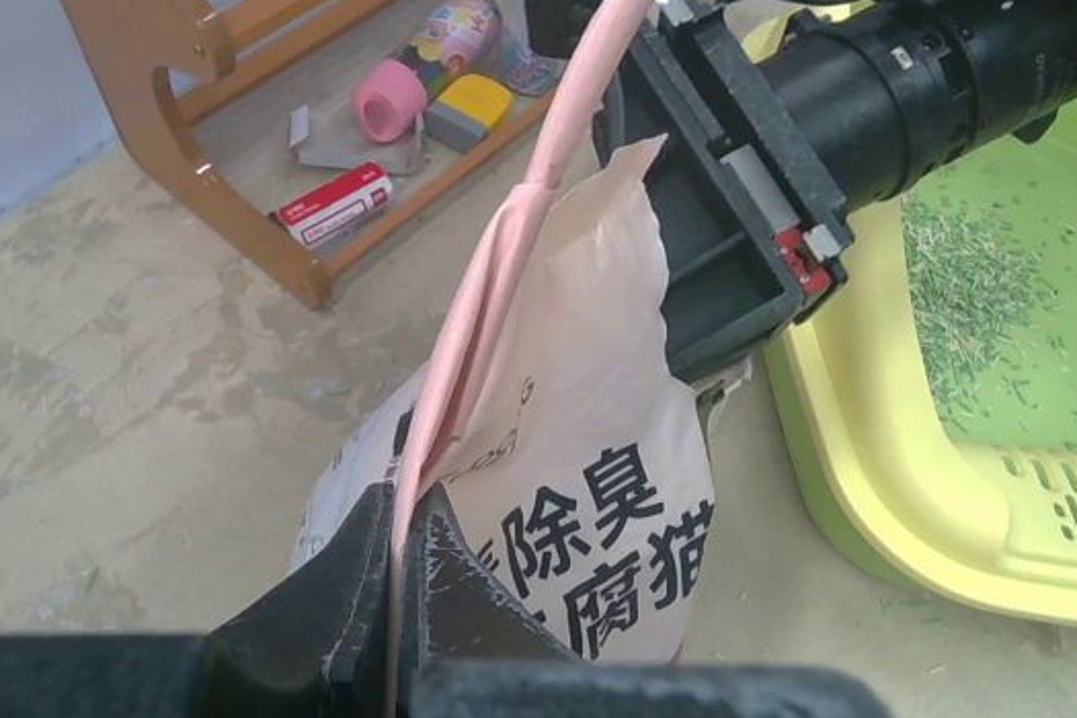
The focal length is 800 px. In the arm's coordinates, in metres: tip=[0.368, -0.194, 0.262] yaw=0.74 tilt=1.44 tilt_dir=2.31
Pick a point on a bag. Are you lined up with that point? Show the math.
Bag: at (552, 423)
Where the gripper would land, going straight down: (407, 504)
Offset right in the picture ≈ 0.031 m
Offset up in the picture ≈ 0.028 m
Picture right, in the arm's axes = (cos(yaw), sin(yaw)) = (cos(0.74), sin(0.74)) = (0.738, 0.674)
Picture up, in the arm's axes = (-sin(yaw), cos(yaw)) = (-0.674, 0.738)
Move = offset right * picture right + offset up * picture up = 0.031 * (0.738, 0.674) + 0.028 * (-0.674, 0.738) = (0.004, 0.042) m
Goal = tip + move = (0.368, -0.194) + (0.004, 0.042) = (0.372, -0.152) m
Distance to move = sqrt(0.004^2 + 0.042^2) = 0.042 m
Lined up (within 0.02 m)? 0.042 >= 0.02, so no
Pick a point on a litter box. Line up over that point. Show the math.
Litter box: at (959, 495)
Where the gripper would land, going straight down: (407, 504)
Offset right in the picture ≈ 0.200 m
Offset up in the picture ≈ 0.066 m
Picture right, in the arm's axes = (cos(yaw), sin(yaw)) = (cos(0.74), sin(0.74)) = (0.738, 0.674)
Picture up, in the arm's axes = (-sin(yaw), cos(yaw)) = (-0.674, 0.738)
Move = offset right * picture right + offset up * picture up = 0.200 * (0.738, 0.674) + 0.066 * (-0.674, 0.738) = (0.103, 0.184) m
Goal = tip + move = (0.368, -0.194) + (0.103, 0.184) = (0.471, -0.010) m
Distance to move = sqrt(0.103^2 + 0.184^2) = 0.211 m
Lined up to begin with (within 0.02 m)? 0.211 >= 0.02, so no
